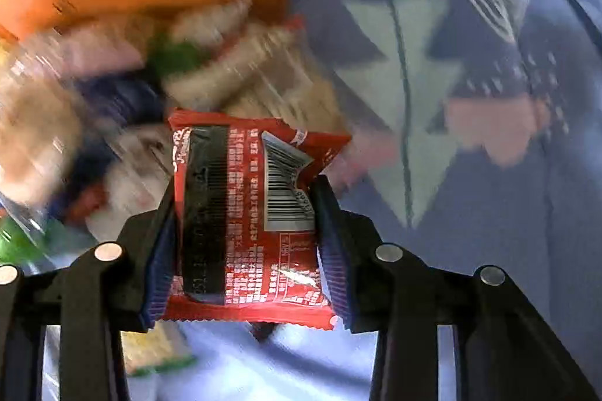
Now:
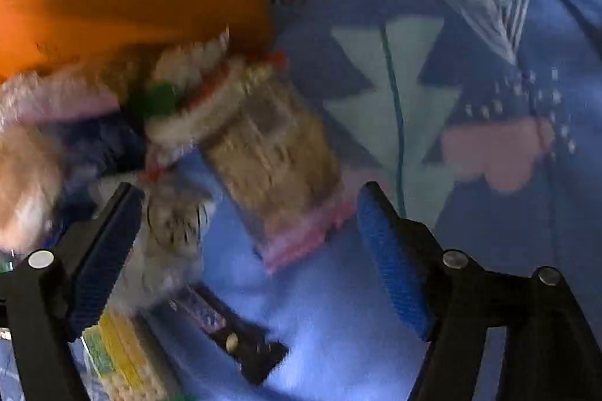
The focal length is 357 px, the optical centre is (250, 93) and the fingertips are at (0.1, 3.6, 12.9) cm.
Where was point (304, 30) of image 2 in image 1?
[318, 1]
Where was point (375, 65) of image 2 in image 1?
[385, 38]
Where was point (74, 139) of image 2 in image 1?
[93, 93]
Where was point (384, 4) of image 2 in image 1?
out of view
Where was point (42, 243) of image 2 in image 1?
[61, 198]
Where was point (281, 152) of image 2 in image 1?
[295, 112]
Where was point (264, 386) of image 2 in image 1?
[270, 343]
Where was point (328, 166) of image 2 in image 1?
[340, 128]
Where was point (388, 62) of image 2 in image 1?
[398, 36]
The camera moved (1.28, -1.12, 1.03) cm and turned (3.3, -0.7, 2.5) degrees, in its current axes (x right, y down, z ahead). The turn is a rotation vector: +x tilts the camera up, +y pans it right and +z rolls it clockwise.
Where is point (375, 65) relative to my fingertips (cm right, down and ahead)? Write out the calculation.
In image 1: (385, 38)
Lens distortion: too large to triangulate
Depth by eye ≈ 22.8 cm
Right of the camera ≈ 8.4 cm
Down from the camera ≈ -1.9 cm
From the fingertips = (right, down, depth) − fingertips = (8.4, -1.9, 22.8) − (0.1, 3.6, 12.9) = (8.3, -5.5, 9.9) cm
Would the fingertips close on that exact spot? no
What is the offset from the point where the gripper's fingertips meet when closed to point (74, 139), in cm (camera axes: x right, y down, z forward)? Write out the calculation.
In image 1: (93, 93)
Lens distortion: too large to triangulate
Depth by eye ≈ 20.4 cm
Right of the camera ≈ -11.1 cm
Down from the camera ≈ 2.9 cm
From the fingertips = (right, down, depth) − fingertips = (-11.1, 2.9, 20.4) − (0.1, 3.6, 12.9) = (-11.2, -0.7, 7.5) cm
Would the fingertips close on that exact spot? no
